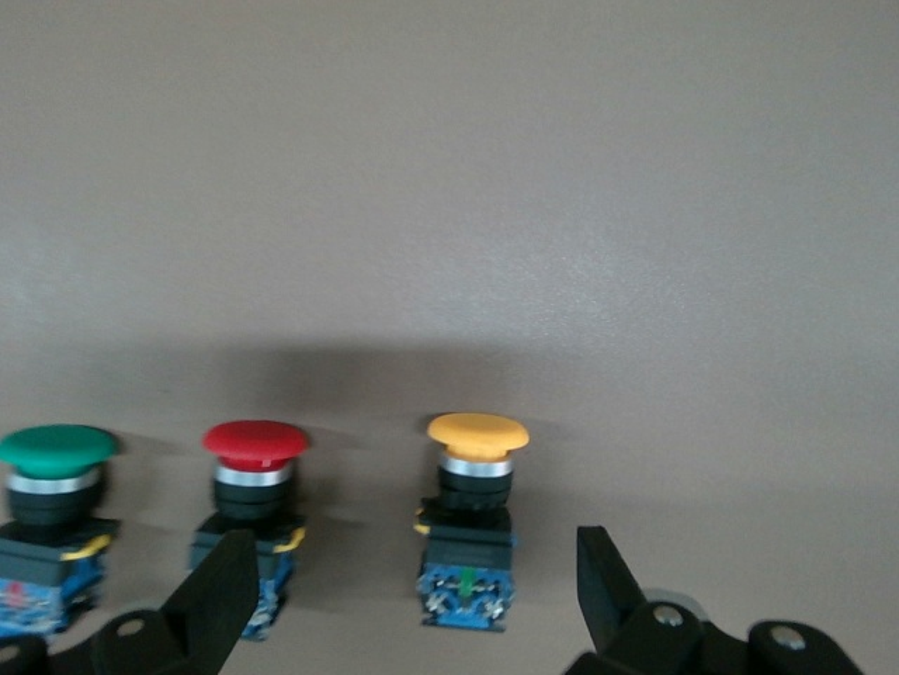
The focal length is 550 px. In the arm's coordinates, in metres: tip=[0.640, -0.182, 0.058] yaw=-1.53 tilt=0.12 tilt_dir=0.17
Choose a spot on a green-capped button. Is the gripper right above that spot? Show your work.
Green-capped button: pixel (52, 523)
Where the gripper would land: (429, 479)
Gap right in the image ~ -0.150 m
Gap up in the image ~ -0.011 m
Image right, in the arm's axes = (cos(yaw), sin(yaw)) = (cos(-1.53), sin(-1.53)) = (0.041, -0.999)
Image up, in the arm's axes = (-sin(yaw), cos(yaw)) = (0.999, 0.041)
Move = gap right * image right + gap up * image up = -0.150 * (0.041, -0.999) + (-0.011) * (0.999, 0.041) = (-0.017, 0.149) m
Target = tip + move = (0.640, -0.182) + (-0.017, 0.149) = (0.623, -0.033) m
Distance to move = sqrt((-0.017)**2 + 0.149**2) = 0.150 m
Lined up (within 0.02 m)? 0.150 >= 0.02, so no
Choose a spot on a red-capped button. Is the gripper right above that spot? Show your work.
Red-capped button: pixel (254, 518)
Where the gripper would land: (429, 479)
Gap right in the image ~ -0.067 m
Gap up in the image ~ -0.009 m
Image right, in the arm's axes = (cos(yaw), sin(yaw)) = (cos(-1.53), sin(-1.53)) = (0.041, -0.999)
Image up, in the arm's axes = (-sin(yaw), cos(yaw)) = (0.999, 0.041)
Move = gap right * image right + gap up * image up = -0.067 * (0.041, -0.999) + (-0.009) * (0.999, 0.041) = (-0.012, 0.067) m
Target = tip + move = (0.640, -0.182) + (-0.012, 0.067) = (0.628, -0.115) m
Distance to move = sqrt((-0.012)**2 + 0.067**2) = 0.068 m
Lined up (within 0.02 m)? 0.068 >= 0.02, so no
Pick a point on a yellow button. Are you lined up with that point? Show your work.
Yellow button: pixel (476, 522)
Where the gripper would land: (429, 479)
Gap right in the image ~ 0.020 m
Gap up in the image ~ -0.011 m
Image right, in the arm's axes = (cos(yaw), sin(yaw)) = (cos(-1.53), sin(-1.53)) = (0.041, -0.999)
Image up, in the arm's axes = (-sin(yaw), cos(yaw)) = (0.999, 0.041)
Move = gap right * image right + gap up * image up = 0.020 * (0.041, -0.999) + (-0.011) * (0.999, 0.041) = (-0.010, -0.020) m
Target = tip + move = (0.640, -0.182) + (-0.010, -0.020) = (0.630, -0.202) m
Distance to move = sqrt((-0.010)**2 + (-0.020)**2) = 0.022 m
Lined up (within 0.02 m)? 0.022 >= 0.02, so no
